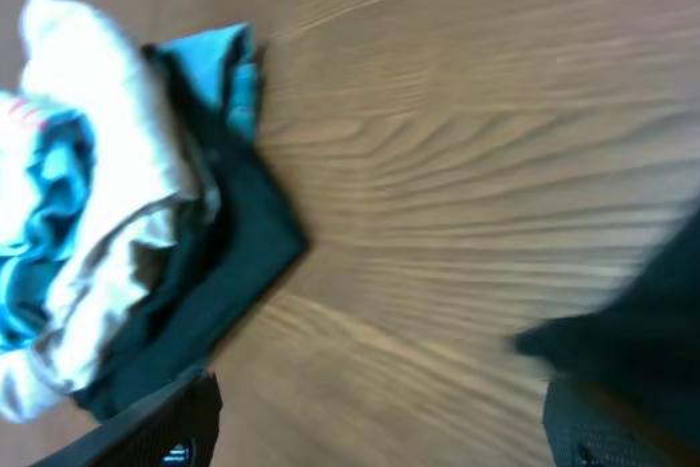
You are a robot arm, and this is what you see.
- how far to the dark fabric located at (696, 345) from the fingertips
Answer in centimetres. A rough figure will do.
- Roughly 12cm.
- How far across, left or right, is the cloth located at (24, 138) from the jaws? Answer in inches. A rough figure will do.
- Close to 9in to the left.
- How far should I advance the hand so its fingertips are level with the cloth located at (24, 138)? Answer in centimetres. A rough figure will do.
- 20cm along the approach axis.
